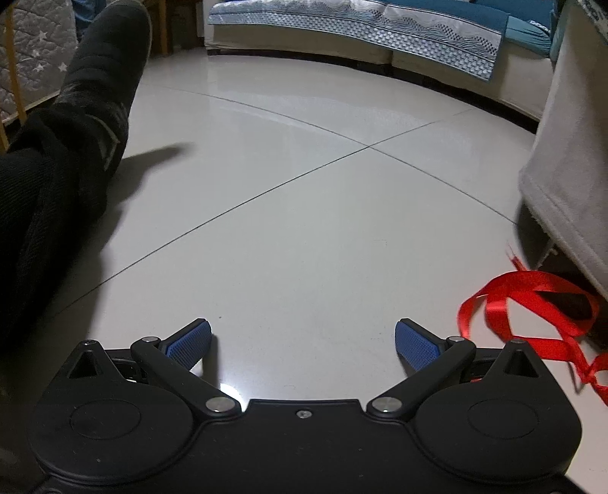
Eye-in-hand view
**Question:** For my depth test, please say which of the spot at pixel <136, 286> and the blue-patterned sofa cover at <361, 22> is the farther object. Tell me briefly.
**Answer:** My answer is the blue-patterned sofa cover at <361, 22>.

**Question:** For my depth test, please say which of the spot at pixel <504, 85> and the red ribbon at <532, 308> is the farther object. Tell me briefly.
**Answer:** My answer is the spot at pixel <504, 85>.

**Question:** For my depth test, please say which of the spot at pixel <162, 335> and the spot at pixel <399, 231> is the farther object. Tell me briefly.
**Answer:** My answer is the spot at pixel <399, 231>.

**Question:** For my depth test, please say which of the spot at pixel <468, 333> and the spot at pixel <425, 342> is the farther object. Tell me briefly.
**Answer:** My answer is the spot at pixel <468, 333>.

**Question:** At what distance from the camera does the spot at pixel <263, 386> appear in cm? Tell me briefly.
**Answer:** About 12.7 cm.

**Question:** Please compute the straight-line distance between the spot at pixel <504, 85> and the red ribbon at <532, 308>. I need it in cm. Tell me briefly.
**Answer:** Straight line: 78.7 cm.

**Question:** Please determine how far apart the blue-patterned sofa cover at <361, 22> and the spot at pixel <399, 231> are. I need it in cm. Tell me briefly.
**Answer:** About 87.8 cm.

